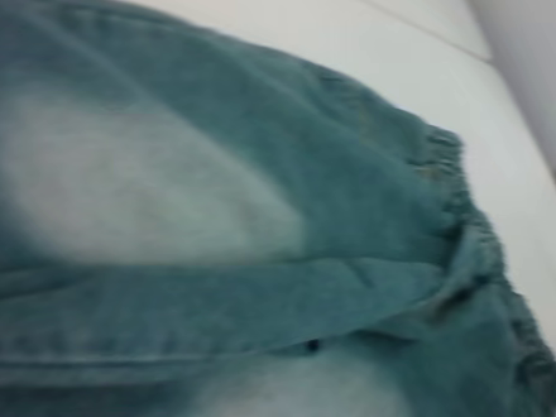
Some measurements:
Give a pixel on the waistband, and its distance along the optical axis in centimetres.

(483,234), 54.3 cm

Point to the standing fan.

Not visible.

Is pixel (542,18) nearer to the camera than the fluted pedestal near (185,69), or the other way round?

No fluted pedestal in view.

